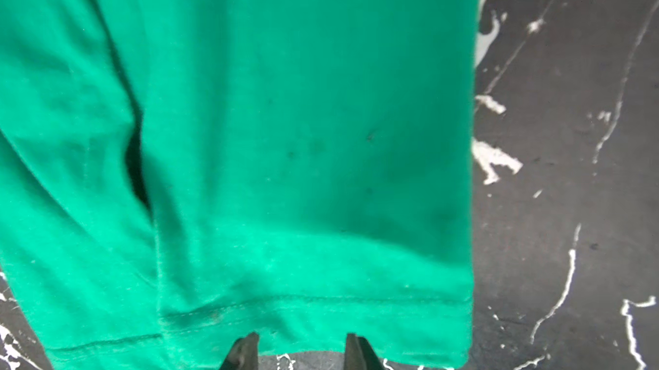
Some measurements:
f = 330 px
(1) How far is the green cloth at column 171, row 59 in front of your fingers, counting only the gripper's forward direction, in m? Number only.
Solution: 0.045
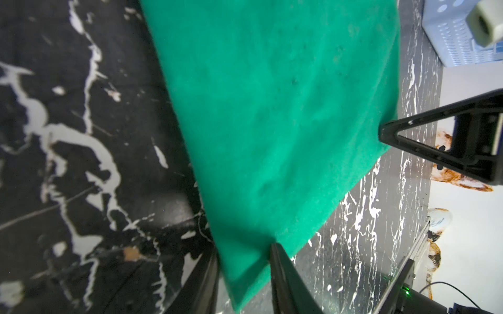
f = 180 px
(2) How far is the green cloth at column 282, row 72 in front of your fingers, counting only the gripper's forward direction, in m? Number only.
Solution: 0.030
